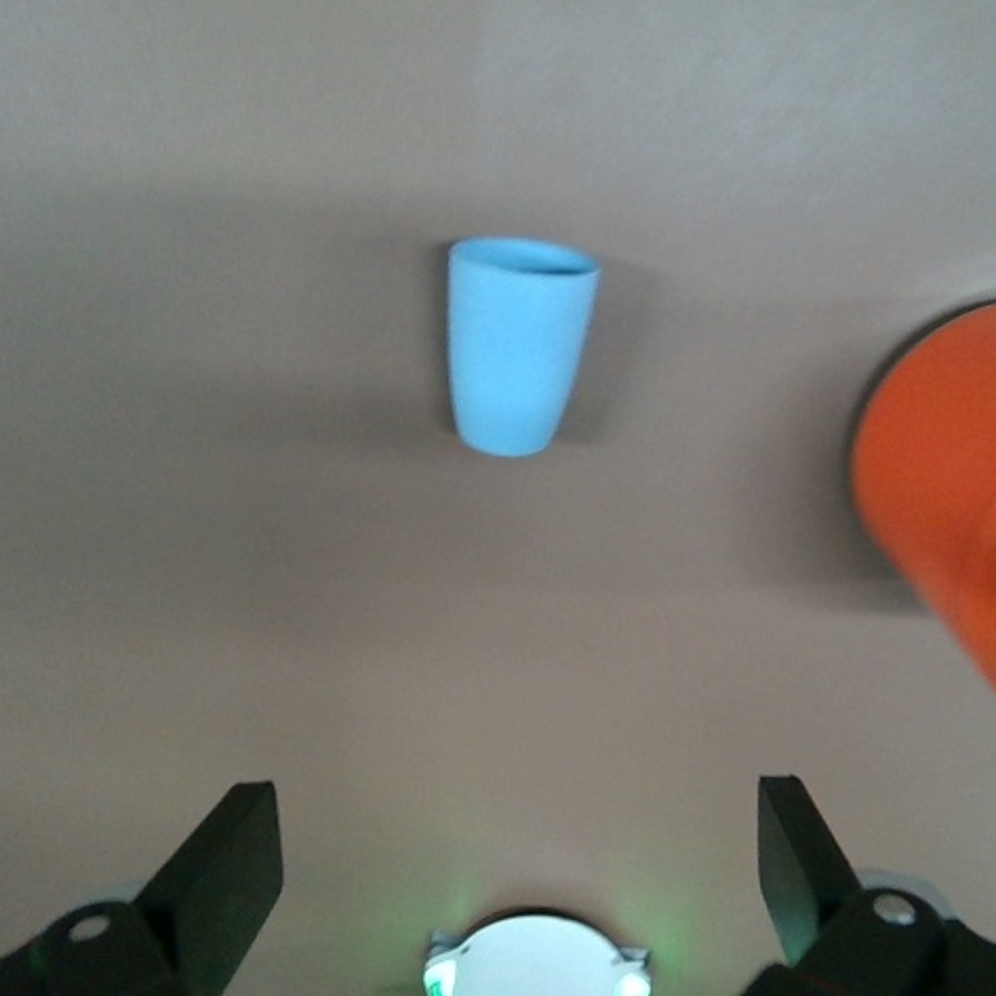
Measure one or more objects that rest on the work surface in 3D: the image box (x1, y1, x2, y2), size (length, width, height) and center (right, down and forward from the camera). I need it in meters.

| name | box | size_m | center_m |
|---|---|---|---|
| light blue cup | [449, 238, 600, 457] | [0.109, 0.074, 0.066] | [0.009, -0.081, 0.447] |

